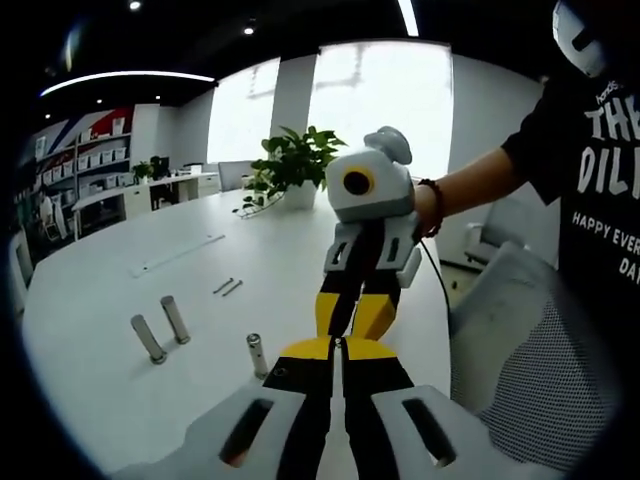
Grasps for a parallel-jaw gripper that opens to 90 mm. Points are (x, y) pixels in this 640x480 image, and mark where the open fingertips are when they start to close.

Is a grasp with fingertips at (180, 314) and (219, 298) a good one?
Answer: No

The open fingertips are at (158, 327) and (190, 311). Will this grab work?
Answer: Yes

